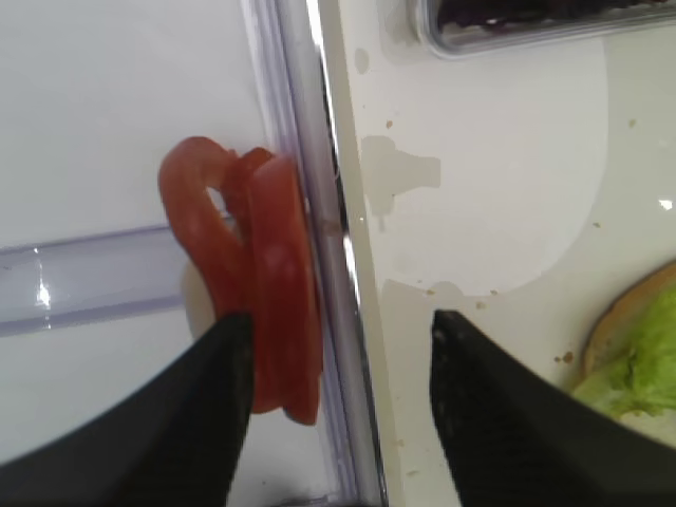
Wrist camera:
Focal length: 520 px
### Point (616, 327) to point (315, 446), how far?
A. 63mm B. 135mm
B

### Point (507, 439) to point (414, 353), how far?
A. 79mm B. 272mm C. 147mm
C

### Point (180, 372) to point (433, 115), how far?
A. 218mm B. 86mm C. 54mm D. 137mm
D

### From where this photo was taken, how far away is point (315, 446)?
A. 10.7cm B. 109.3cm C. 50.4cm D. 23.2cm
D

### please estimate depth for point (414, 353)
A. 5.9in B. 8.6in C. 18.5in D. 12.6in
B

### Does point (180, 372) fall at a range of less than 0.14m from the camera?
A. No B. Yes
B

